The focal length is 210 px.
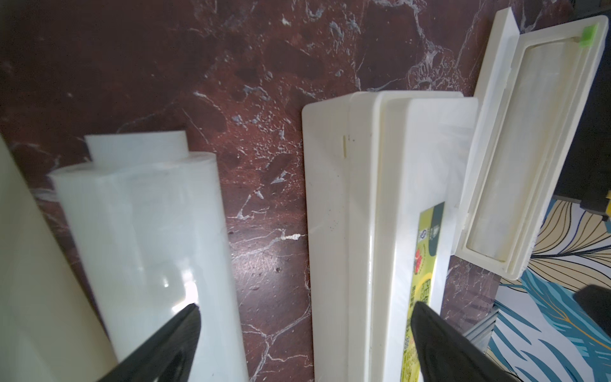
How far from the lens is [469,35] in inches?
11.11

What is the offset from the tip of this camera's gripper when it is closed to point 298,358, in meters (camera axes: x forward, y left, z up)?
(0.153, 0.007, -0.132)

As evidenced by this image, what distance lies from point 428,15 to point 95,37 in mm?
294

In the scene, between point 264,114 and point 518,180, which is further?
point 518,180

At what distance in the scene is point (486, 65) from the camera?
0.975 feet

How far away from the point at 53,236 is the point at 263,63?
164 mm

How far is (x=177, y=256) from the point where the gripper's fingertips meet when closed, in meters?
0.065

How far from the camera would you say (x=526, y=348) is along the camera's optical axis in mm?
610

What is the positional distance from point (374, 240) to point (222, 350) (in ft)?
0.369

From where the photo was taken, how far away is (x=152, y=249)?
9.6 cm

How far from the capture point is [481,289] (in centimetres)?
53.8

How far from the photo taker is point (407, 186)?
11.6 centimetres

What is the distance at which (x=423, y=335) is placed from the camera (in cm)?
8.6

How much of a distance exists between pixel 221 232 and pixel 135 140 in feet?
0.201

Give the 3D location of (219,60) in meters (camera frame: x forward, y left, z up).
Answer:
(0.145, 0.057, 0.083)

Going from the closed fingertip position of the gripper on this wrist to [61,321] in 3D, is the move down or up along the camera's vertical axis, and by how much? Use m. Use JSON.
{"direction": "down", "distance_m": 0.025}

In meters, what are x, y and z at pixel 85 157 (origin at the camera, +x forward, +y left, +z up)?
(0.122, 0.125, 0.018)

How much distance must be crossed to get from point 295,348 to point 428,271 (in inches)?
6.84

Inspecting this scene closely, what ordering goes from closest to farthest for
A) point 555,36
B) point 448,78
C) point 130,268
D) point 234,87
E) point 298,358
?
point 130,268
point 234,87
point 298,358
point 448,78
point 555,36

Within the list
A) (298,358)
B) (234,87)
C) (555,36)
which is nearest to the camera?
(234,87)

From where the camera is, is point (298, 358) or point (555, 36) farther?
point (555, 36)

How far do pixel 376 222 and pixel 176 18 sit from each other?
167 millimetres

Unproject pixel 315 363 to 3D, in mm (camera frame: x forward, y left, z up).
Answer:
(254, -13, -193)

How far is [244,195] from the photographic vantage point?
17.4 cm

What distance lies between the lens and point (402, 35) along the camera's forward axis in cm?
22.2

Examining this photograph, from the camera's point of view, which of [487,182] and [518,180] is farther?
[487,182]

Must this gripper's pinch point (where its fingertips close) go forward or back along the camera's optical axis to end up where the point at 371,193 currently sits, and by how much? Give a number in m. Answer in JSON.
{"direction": "forward", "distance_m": 0.030}
